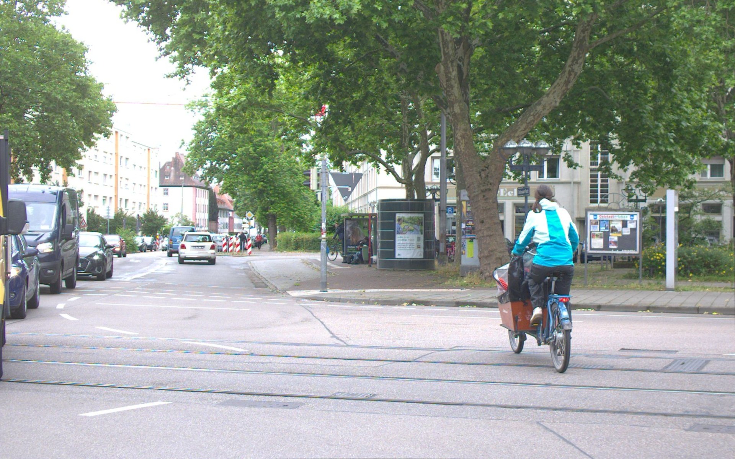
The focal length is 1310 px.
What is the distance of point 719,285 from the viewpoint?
31.3 metres

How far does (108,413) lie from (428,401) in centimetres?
250

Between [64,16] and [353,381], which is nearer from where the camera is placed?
[353,381]

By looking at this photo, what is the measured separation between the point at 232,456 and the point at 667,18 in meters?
29.9

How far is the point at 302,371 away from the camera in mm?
12519

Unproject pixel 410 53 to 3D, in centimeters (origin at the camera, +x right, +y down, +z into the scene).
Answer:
(162, -606, 4665)

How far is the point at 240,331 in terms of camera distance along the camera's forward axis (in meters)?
17.2

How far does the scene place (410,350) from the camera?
14.4 m

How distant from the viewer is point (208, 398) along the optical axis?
10528 mm

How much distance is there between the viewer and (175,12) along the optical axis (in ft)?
113

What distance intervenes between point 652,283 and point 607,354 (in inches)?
768

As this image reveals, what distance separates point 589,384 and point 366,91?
151 feet

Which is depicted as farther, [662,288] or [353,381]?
[662,288]

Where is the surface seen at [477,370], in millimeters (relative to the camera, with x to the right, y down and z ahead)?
(1074, 1379, 12548)

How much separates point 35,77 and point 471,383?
63.1m

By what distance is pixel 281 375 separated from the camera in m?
11.9

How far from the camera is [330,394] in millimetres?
10763

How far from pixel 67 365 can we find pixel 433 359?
3693 millimetres

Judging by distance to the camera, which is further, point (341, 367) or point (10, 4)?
point (10, 4)

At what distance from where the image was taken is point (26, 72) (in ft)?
230

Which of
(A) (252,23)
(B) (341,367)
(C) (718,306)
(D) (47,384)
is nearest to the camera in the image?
(D) (47,384)

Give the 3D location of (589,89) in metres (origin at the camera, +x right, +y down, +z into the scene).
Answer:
(7.34, -4.39, 42.83)

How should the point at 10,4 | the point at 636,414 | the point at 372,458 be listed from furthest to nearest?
1. the point at 10,4
2. the point at 636,414
3. the point at 372,458
